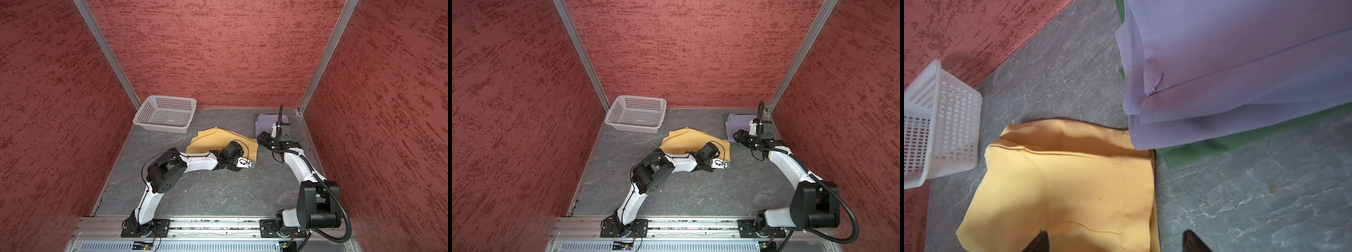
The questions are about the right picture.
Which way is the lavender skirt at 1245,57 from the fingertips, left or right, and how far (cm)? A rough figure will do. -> right: 10 cm
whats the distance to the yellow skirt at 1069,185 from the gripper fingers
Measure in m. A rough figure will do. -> 0.18 m
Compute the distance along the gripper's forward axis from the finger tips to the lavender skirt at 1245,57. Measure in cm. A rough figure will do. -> 8 cm
